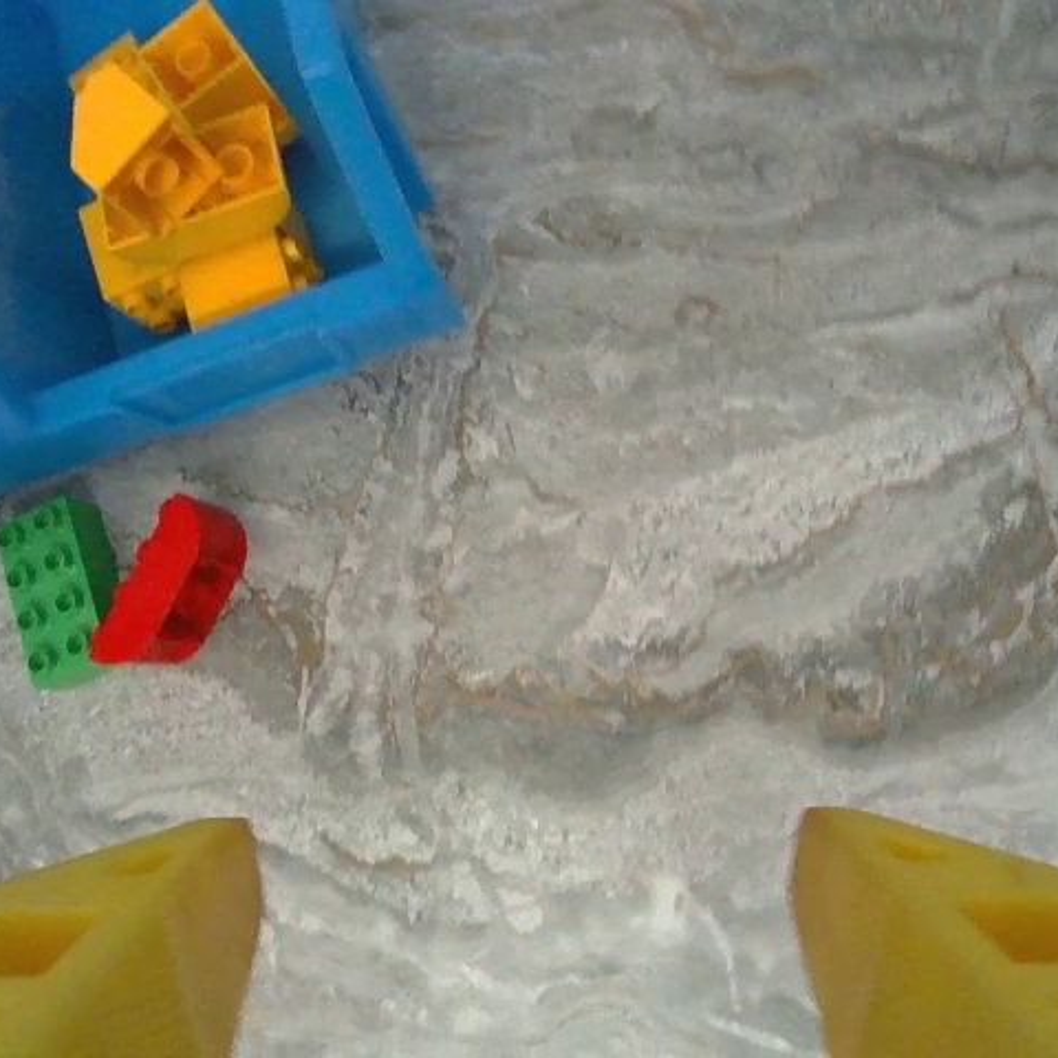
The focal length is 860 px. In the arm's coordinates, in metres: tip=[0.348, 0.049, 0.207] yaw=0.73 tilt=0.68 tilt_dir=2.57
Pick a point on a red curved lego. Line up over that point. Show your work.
Red curved lego: pixel (175, 594)
Spot straight below the gripper: (652, 760)
Offset right in the picture: about -0.150 m
Offset up in the picture: about 0.056 m
Picture right, in the arm's axes = (cos(yaw), sin(yaw)) = (cos(0.73), sin(0.73)) = (0.745, 0.667)
Picture up, in the arm's axes = (-sin(yaw), cos(yaw)) = (-0.667, 0.745)
Move = offset right * picture right + offset up * picture up = -0.150 * (0.745, 0.667) + 0.056 * (-0.667, 0.745) = (-0.149, -0.058) m
Target = tip + move = (0.348, 0.049) + (-0.149, -0.058) = (0.199, -0.009) m
Length of the move = sqrt((-0.149)^2 + (-0.058)^2) = 0.160 m
Already lined up (within 0.02 m)? 0.160 >= 0.02, so no
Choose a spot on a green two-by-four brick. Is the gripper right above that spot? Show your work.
Green two-by-four brick: pixel (58, 556)
Spot straight below the gripper: (652, 760)
Offset right in the picture: about -0.205 m
Offset up in the picture: about 0.074 m
Picture right, in the arm's axes = (cos(yaw), sin(yaw)) = (cos(0.73), sin(0.73)) = (0.745, 0.667)
Picture up, in the arm's axes = (-sin(yaw), cos(yaw)) = (-0.667, 0.745)
Move = offset right * picture right + offset up * picture up = -0.205 * (0.745, 0.667) + 0.074 * (-0.667, 0.745) = (-0.202, -0.082) m
Target = tip + move = (0.348, 0.049) + (-0.202, -0.082) = (0.146, -0.033) m
Length of the move = sqrt((-0.202)^2 + (-0.082)^2) = 0.218 m
Lined up (within 0.02 m)? 0.218 >= 0.02, so no
